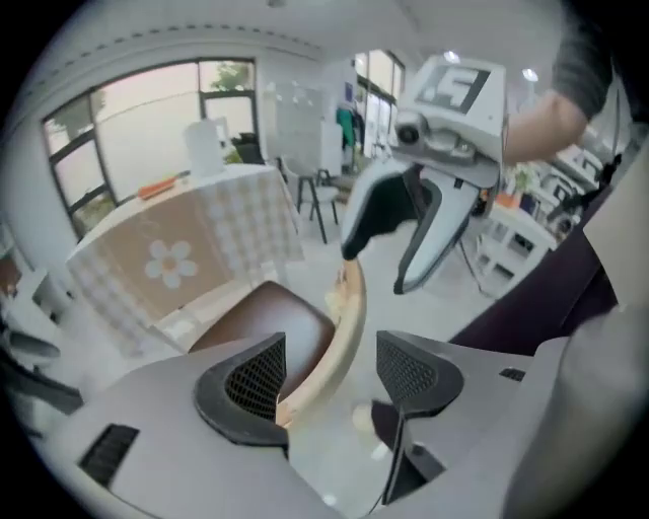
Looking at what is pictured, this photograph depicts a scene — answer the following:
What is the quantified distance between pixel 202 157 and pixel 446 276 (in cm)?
177.9

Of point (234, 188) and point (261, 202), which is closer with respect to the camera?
point (234, 188)

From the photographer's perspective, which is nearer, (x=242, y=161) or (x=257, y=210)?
(x=257, y=210)

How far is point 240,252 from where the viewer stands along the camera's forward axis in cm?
53.6

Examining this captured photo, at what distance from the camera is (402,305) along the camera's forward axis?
37.32 inches

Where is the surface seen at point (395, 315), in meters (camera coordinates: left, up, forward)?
(-0.430, -0.368, 0.898)

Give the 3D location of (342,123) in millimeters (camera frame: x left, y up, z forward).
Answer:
(-285, 2788, 2553)

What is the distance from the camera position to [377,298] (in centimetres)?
100.0

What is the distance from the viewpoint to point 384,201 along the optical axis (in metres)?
0.14

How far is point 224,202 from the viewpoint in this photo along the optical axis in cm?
41.8

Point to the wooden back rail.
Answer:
[342, 322]

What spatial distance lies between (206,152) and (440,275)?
1.72m

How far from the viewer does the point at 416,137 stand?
0.09 m

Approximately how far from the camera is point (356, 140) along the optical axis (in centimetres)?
300.4

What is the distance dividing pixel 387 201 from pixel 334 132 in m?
3.26

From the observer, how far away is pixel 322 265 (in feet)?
4.14

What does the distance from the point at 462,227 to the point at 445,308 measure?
116.1 cm
